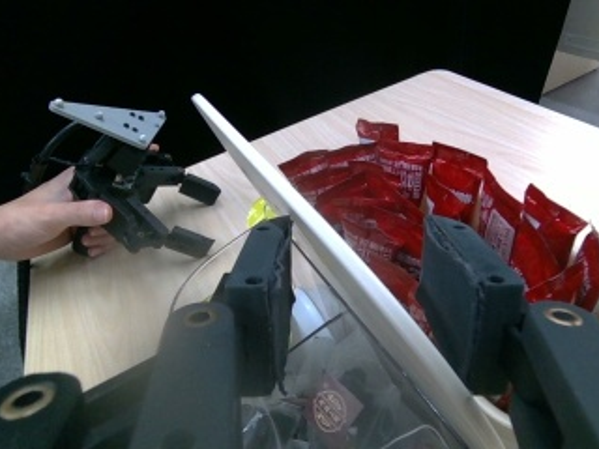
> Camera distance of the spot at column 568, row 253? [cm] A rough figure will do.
Looks like 14 cm.
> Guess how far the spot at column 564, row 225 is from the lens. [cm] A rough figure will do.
It's 14 cm away.
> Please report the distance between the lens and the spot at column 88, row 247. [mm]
Around 420 mm.
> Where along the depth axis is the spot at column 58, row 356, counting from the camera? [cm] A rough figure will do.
The camera is 34 cm from the spot at column 58, row 356.
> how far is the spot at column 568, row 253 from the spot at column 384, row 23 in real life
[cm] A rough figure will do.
The distance is about 96 cm.
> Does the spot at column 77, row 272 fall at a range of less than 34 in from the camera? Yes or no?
Yes
